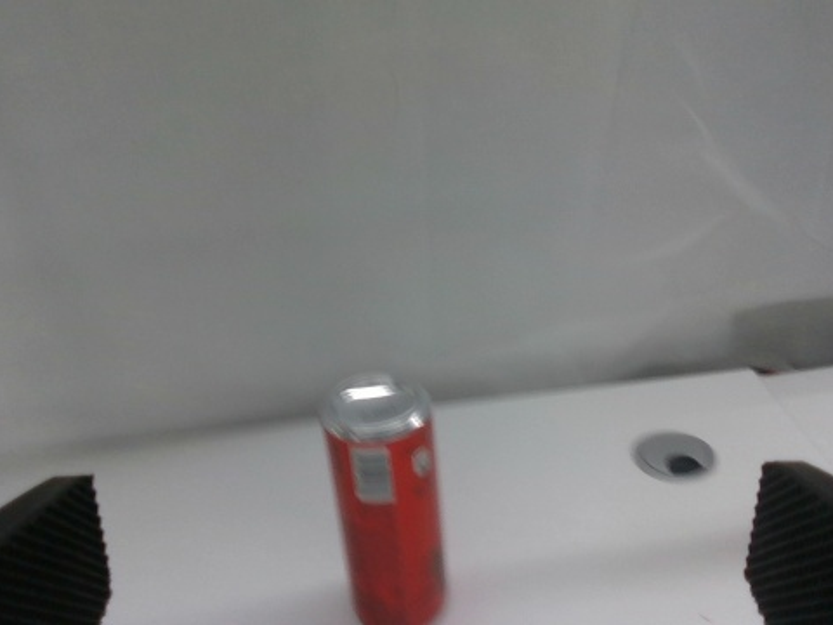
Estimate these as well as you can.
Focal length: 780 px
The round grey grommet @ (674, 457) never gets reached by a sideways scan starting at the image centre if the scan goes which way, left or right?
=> left
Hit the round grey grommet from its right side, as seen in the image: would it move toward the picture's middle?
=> yes
